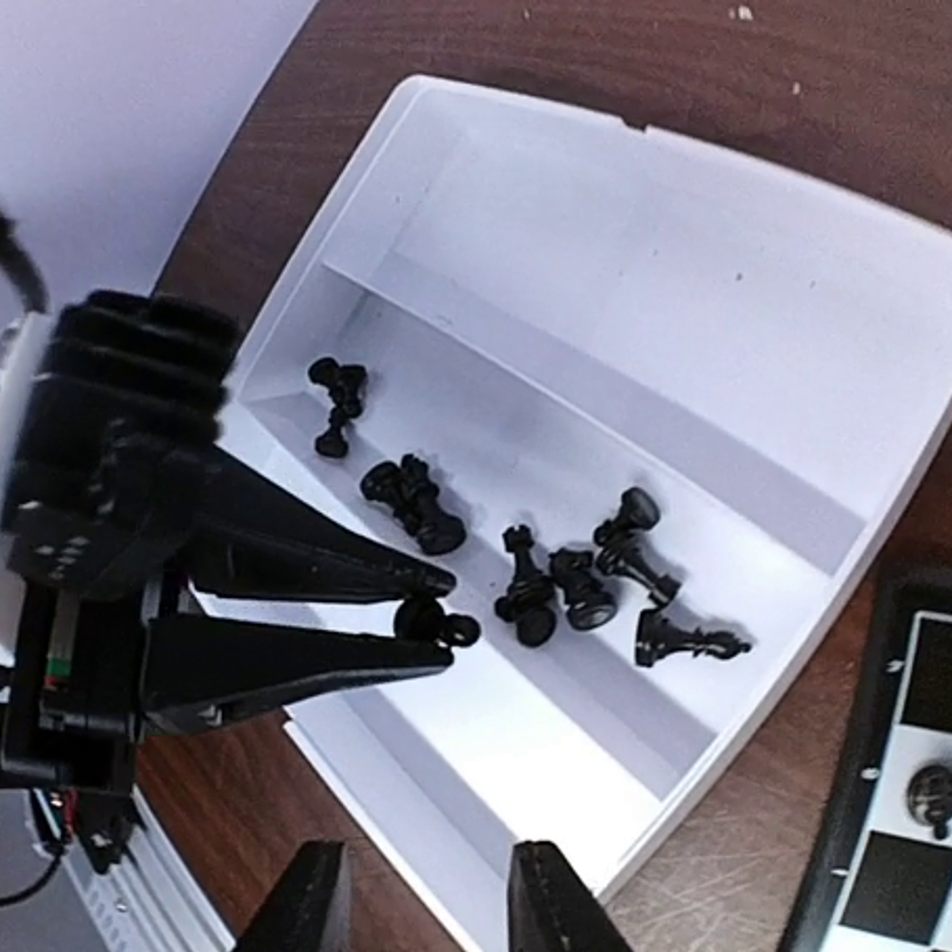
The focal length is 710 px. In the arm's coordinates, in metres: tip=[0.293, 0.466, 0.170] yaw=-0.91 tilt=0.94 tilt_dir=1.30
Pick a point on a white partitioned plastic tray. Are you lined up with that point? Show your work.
White partitioned plastic tray: pixel (588, 308)
Where the gripper would land if lowered vertically: (688, 781)
Error right in the image: about -0.032 m
Error up in the image: about 0.173 m
Image right, in the arm's axes = (cos(yaw), sin(yaw)) = (cos(-0.91), sin(-0.91)) = (0.614, -0.790)
Image up, in the arm's axes = (-sin(yaw), cos(yaw)) = (0.790, 0.614)
Move = error right * image right + error up * image up = -0.032 * (0.614, -0.790) + 0.173 * (0.790, 0.614) = (0.117, 0.132) m
Target = tip + move = (0.293, 0.466) + (0.117, 0.132) = (0.410, 0.598) m
Length of the move = sqrt(0.117^2 + 0.132^2) = 0.176 m
Lined up (within 0.02 m)? 0.176 >= 0.02, so no
